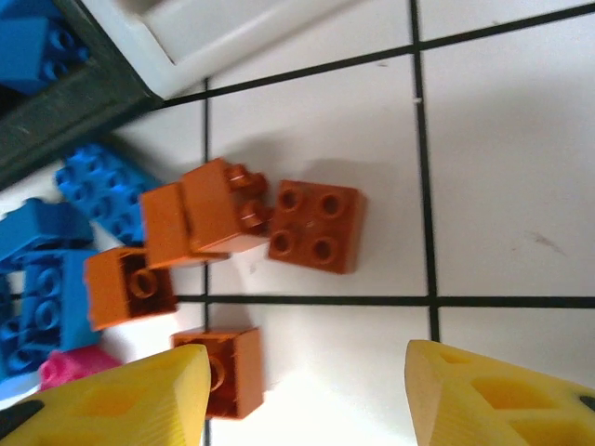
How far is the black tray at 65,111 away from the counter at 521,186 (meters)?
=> 0.188
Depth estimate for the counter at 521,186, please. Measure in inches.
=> 5.1
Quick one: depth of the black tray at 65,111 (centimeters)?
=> 16.1
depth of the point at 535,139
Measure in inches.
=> 5.0
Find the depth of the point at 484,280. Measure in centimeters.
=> 13.0
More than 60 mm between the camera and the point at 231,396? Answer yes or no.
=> yes
